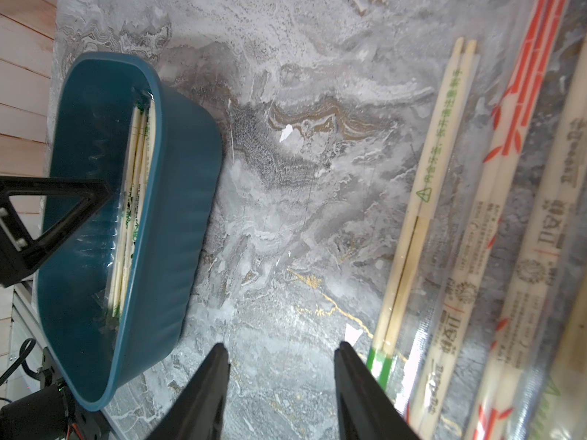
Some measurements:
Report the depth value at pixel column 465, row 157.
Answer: From the lens, pixel column 465, row 157 is about 0.12 m away.
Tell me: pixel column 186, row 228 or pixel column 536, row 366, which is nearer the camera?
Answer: Of pixel column 186, row 228 and pixel column 536, row 366, nearest the camera position is pixel column 536, row 366.
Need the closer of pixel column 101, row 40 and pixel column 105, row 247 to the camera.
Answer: Comparing pixel column 101, row 40 with pixel column 105, row 247, the nearer to the camera is pixel column 105, row 247.
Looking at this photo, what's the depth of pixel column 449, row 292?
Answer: The camera sees pixel column 449, row 292 at a depth of 0.13 m.
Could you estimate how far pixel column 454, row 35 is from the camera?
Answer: In this image, the depth of pixel column 454, row 35 is roughly 0.13 m.
